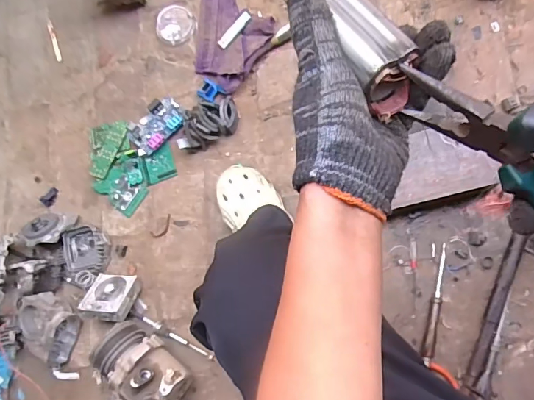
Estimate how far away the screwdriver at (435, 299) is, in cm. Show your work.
Edge pixels: (442, 244), (426, 363)
Physical span across the view ≈ 20.3 cm
Apparent span = √((442 − 426)² + (363 − 244)²) = 120 px
Focal length ≈ 430 px
Distance = focal length × physical span ÷ apparent span = 430 × 20.3 ÷ 120 = 72.7 cm
